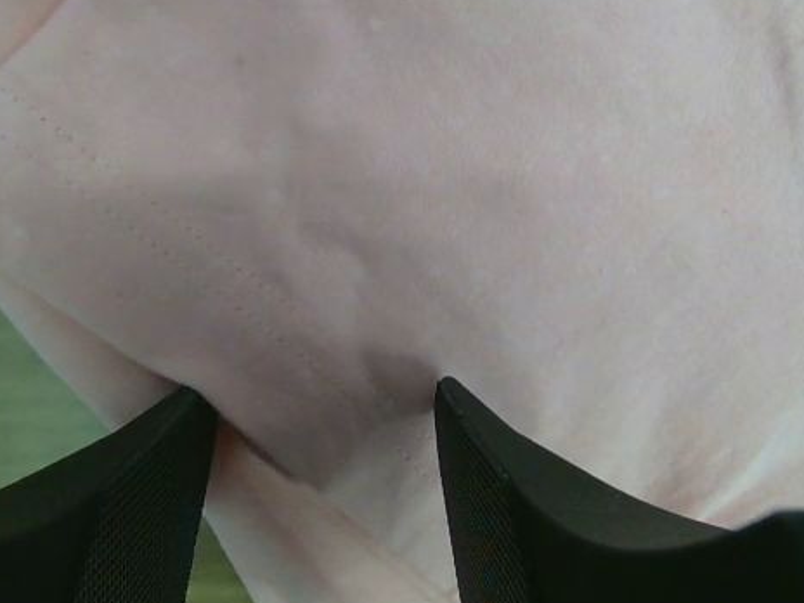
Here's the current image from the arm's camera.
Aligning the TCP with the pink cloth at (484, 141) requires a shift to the right.
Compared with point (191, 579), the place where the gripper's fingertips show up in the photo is higher.
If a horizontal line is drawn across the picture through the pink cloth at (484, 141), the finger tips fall below it.
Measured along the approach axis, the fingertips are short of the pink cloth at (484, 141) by 3.2 centimeters.
